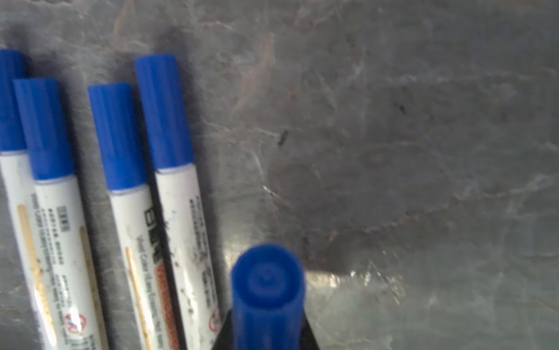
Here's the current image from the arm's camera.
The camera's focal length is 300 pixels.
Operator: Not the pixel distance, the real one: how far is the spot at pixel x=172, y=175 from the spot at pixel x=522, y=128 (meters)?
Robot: 0.108 meters.
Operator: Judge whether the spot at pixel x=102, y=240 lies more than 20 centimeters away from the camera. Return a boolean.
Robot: False
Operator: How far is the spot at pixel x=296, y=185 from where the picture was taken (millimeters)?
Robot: 106 millimeters.
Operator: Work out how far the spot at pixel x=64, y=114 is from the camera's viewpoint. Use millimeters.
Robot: 110 millimeters.
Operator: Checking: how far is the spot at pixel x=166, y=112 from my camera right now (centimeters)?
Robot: 9.3 centimeters.
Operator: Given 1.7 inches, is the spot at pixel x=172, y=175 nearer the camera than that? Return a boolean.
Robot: False
